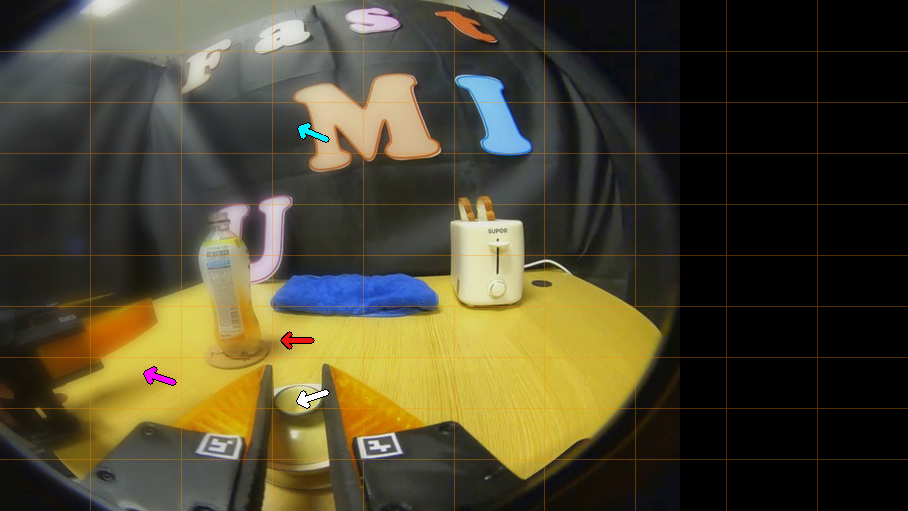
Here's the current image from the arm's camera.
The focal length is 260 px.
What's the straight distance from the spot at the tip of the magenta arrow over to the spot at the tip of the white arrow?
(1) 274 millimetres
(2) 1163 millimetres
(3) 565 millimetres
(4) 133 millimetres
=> 1
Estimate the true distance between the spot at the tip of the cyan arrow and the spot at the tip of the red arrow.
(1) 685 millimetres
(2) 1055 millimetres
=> 1
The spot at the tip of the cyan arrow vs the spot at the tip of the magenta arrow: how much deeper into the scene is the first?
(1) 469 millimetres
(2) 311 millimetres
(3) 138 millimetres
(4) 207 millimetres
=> 1
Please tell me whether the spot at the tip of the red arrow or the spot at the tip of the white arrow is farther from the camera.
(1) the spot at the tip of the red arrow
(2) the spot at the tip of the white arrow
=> 1
